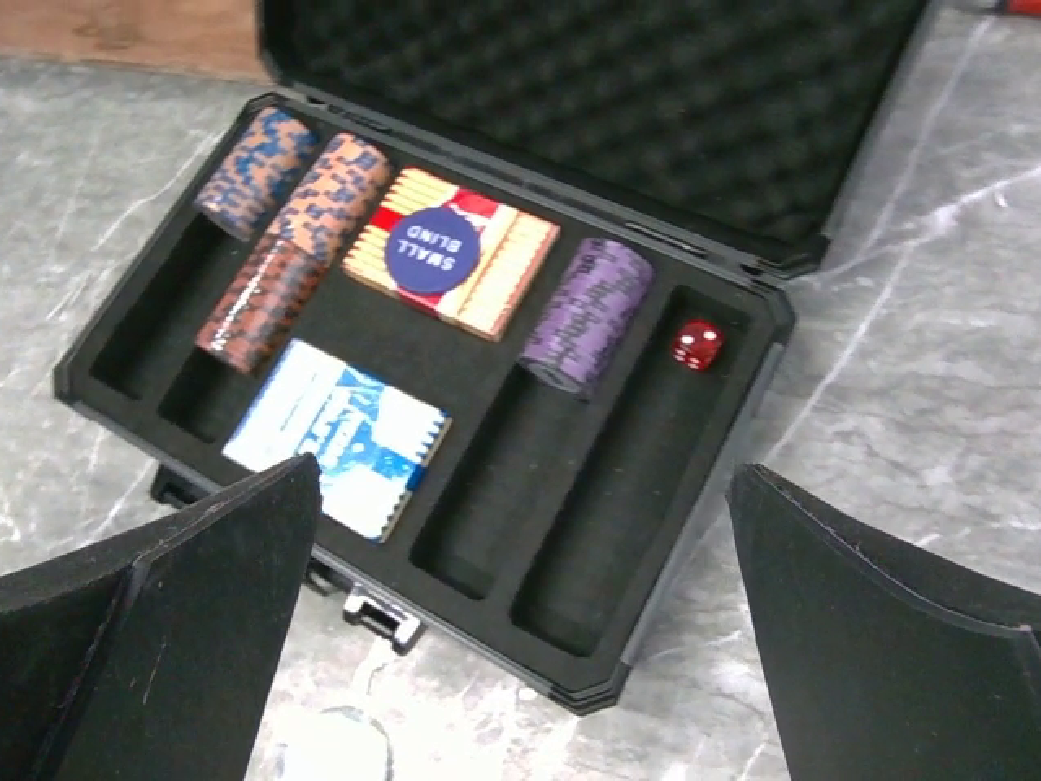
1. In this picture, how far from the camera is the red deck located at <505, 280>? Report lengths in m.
0.341m
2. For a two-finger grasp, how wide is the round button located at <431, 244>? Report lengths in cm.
4.8cm
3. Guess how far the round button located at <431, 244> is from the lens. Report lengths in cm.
34.8cm
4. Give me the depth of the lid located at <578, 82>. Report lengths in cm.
34.9cm
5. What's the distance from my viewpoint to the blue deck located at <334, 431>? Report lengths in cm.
32.8cm
